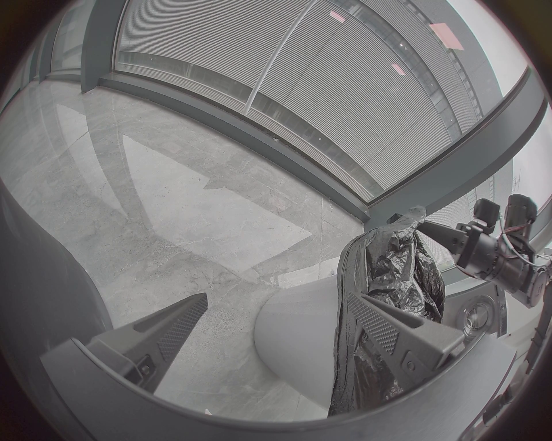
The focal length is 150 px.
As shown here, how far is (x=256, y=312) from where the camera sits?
261 millimetres

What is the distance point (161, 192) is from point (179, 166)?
80 mm

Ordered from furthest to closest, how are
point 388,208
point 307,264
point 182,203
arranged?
point 388,208
point 307,264
point 182,203

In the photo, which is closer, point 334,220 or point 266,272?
point 266,272

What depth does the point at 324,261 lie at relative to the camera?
1.341 feet

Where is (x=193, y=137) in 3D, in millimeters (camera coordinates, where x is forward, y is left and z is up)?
(347, 234, 233)

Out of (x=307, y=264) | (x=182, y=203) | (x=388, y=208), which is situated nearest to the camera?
(x=182, y=203)

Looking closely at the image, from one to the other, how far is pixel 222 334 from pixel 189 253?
0.519 feet

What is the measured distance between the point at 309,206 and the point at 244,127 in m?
0.33

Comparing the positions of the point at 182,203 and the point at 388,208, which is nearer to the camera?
the point at 182,203

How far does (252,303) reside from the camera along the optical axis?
0.871 feet

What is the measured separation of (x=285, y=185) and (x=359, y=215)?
1.219ft

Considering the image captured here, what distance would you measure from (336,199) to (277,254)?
0.35 metres

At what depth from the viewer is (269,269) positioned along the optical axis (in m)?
0.32

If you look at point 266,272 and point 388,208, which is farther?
point 388,208

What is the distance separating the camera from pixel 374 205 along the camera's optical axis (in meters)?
0.58

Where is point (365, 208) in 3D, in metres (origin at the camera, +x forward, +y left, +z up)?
(0.600, -0.395, 0.057)

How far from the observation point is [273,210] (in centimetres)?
38.8

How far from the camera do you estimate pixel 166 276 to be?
8.21 inches

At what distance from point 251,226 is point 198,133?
317 mm

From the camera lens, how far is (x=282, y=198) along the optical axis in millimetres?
422

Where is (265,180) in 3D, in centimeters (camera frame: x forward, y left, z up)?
(41.9, 3.4, 11.6)

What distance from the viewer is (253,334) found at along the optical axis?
0.24 metres
